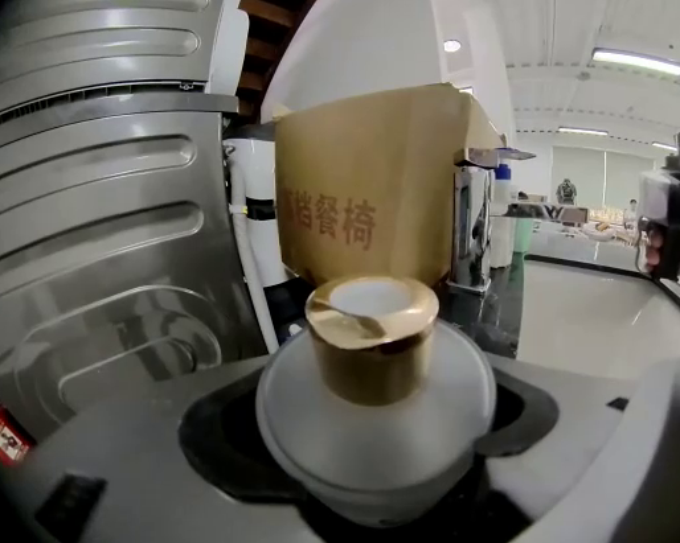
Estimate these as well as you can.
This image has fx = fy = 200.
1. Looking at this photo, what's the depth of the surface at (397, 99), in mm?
230mm
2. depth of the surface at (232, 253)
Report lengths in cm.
32.0cm
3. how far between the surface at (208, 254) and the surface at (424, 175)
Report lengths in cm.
35.1cm
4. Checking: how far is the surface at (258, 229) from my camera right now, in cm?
98.9cm
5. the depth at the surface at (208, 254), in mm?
292mm
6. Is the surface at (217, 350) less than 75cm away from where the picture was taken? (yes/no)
Yes
